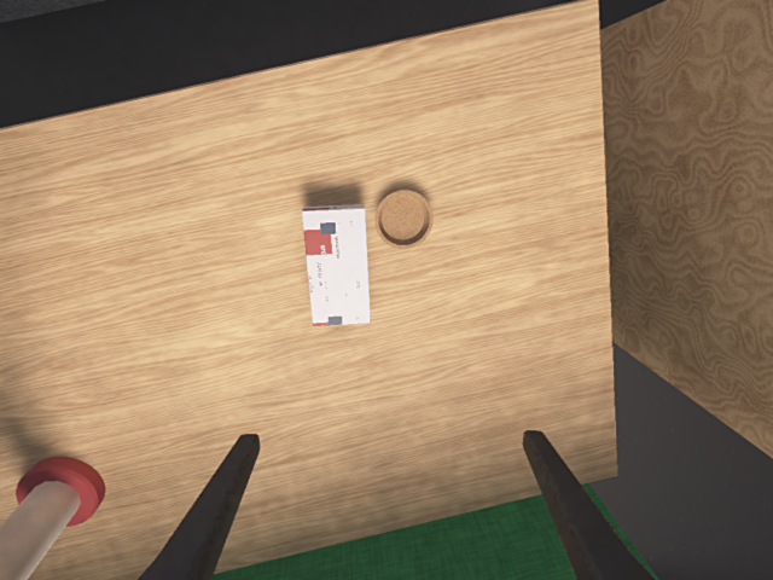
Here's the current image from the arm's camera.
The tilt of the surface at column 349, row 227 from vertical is 90 degrees.
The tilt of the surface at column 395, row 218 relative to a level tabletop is 0 degrees.
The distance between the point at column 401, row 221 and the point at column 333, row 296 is 107 mm.
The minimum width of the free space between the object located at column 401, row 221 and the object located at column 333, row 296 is 10 mm.
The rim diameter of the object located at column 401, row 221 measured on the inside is 54 mm.
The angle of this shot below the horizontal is 71 degrees.
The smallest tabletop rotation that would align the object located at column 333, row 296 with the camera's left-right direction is 88 degrees.
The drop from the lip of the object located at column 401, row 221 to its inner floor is 9 mm.
